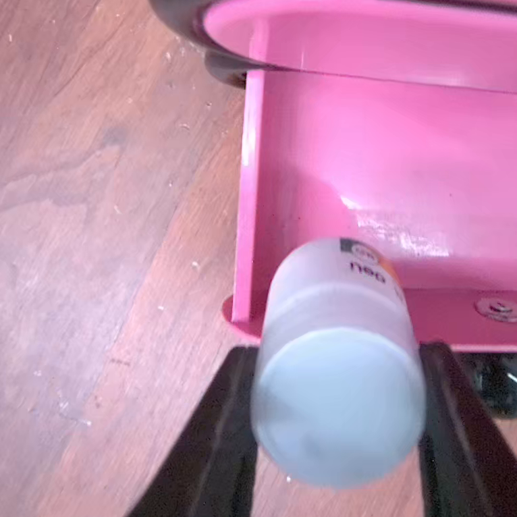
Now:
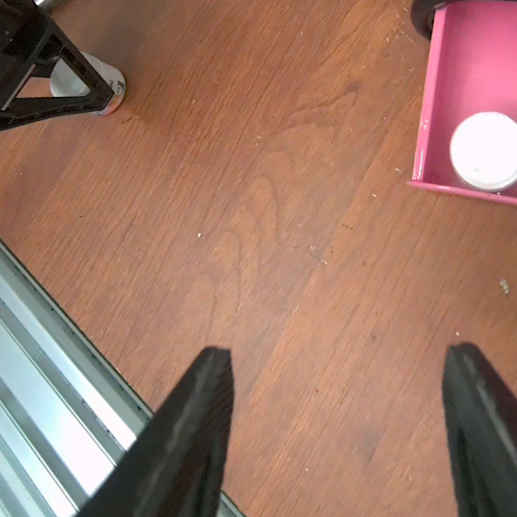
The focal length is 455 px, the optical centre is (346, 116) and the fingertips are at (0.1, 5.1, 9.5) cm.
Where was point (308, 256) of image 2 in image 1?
[58, 419]
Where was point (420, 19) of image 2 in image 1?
[225, 74]
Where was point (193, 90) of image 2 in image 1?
out of view
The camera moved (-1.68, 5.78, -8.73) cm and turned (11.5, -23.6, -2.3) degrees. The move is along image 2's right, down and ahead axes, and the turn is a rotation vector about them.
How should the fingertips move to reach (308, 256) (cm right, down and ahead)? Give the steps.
In image 1: (58, 419)
Lens distortion: small
Without the rotation = (58, 419) rotated by (-11.5, 23.6, 2.3) degrees = (240, 495)
Parallax in y = 495 − 256 = 239 px
Pixels from centre = 495 − 116 = 379 px
Depth = (focal length × move down − pixels from centre × move ahead) / parallax = (455 × 5.78 − 379 × (-8.73)) / 239 = (2629.9 − (-3308.67)) / 239 = 5938.57 / 239 = 24.8 cm
Right of the camera ≈ -2.0 cm
Down from the camera ≈ 7.1 cm
From the fingertips = (right, down, depth) − fingertips = (-2.0, 7.1, 24.8) − (0.1, 5.1, 9.5) = (-2.1, 2.0, 15.3) cm
Would closing now pinch that exact spot? no
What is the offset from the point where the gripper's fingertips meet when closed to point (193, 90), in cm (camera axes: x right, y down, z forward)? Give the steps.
In image 1: out of view, so can't triangulate
Depth ≈ 30.4 cm
Right of the camera = (x − centre x) × depth / focal length = (193 − 346) × 30.4 / 455 = -10.2 cm
Down from the camera = (y − centre y) × depth / focal length = (90 − 116) × 30.4 / 455 = -1.7 cm
From the fingertips = (right, down, depth) − fingertips = (-10.2, -1.7, 30.4) − (0.1, 5.1, 9.5) = (-10.3, -6.8, 20.9) cm
Would closing now pinch that exact spot? no
